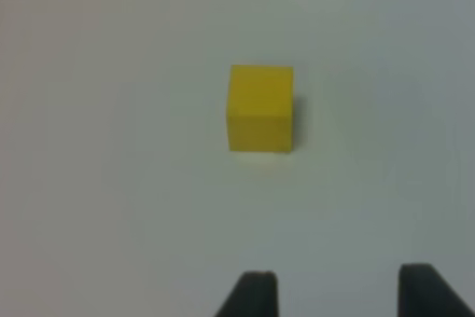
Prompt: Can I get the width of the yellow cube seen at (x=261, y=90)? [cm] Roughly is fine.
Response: 4

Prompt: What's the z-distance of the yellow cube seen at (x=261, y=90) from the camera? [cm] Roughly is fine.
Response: 40

